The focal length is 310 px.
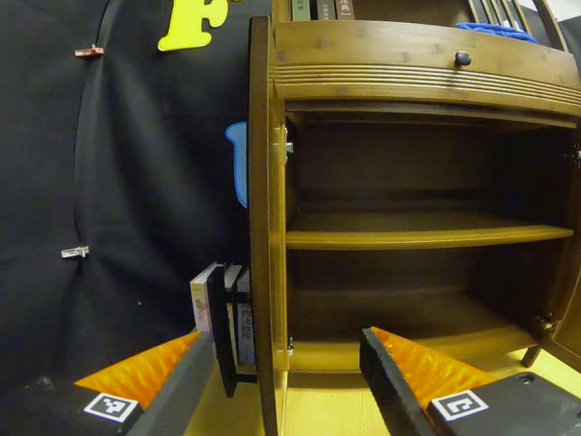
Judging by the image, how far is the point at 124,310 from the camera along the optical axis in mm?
938

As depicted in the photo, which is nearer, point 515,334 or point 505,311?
point 515,334

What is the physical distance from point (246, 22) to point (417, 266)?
1.00m

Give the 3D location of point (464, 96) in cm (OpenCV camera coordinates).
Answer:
(26.2, -19.8, 37.2)

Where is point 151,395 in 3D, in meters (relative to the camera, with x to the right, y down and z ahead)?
(-0.050, 0.076, 0.088)

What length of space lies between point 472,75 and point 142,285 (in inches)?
43.32

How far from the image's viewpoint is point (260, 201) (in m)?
0.16

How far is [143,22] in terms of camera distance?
765 mm

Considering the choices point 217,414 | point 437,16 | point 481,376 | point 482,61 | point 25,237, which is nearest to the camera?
point 481,376

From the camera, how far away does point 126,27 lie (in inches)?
29.97

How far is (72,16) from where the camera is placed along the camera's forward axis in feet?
1.91

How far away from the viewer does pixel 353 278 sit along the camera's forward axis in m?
0.84

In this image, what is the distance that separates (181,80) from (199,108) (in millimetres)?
128

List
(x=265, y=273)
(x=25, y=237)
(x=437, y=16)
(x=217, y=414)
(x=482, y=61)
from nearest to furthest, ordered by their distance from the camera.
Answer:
(x=265, y=273) < (x=482, y=61) < (x=217, y=414) < (x=25, y=237) < (x=437, y=16)

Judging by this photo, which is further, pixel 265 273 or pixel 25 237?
pixel 25 237

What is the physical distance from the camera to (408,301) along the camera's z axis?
2.604 feet

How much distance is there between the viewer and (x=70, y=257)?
767 mm

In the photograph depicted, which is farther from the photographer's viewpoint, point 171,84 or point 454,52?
point 171,84

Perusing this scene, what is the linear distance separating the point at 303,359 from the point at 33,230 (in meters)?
0.77

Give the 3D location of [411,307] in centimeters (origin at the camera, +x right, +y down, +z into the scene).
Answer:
(32.3, 28.1, 75.3)

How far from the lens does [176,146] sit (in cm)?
85.7

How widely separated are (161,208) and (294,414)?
74.1cm

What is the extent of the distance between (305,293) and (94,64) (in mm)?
1081
